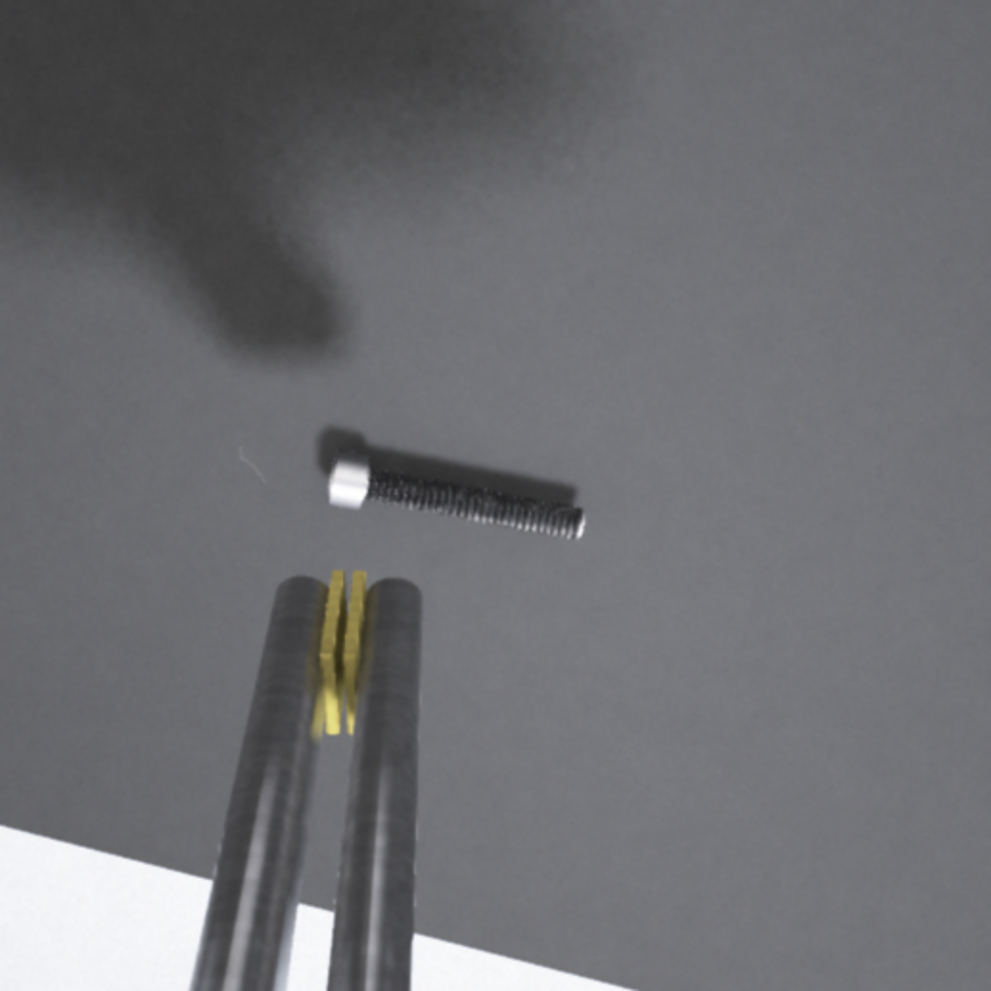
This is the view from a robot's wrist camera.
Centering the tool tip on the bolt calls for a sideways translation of 0.012 m to the right.
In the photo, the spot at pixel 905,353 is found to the right of the gripper.
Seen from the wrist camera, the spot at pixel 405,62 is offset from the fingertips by 0.007 m to the right.
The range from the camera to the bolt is 0.151 m.
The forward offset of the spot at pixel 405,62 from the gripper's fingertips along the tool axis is 0.046 m.
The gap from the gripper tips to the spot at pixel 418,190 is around 0.060 m.
